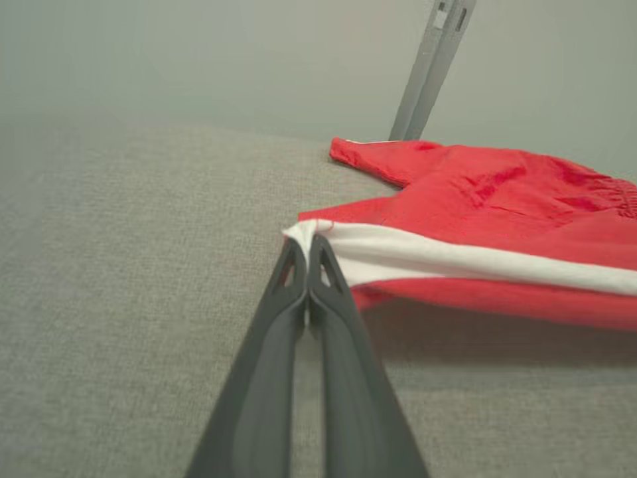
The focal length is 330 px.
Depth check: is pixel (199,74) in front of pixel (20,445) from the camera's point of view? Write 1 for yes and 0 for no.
0
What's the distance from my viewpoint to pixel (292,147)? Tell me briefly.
Somewhere near 29.8 centimeters.
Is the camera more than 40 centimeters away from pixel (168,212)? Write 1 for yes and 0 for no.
0
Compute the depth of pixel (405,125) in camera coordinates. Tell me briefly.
Approximately 65.2 centimeters.
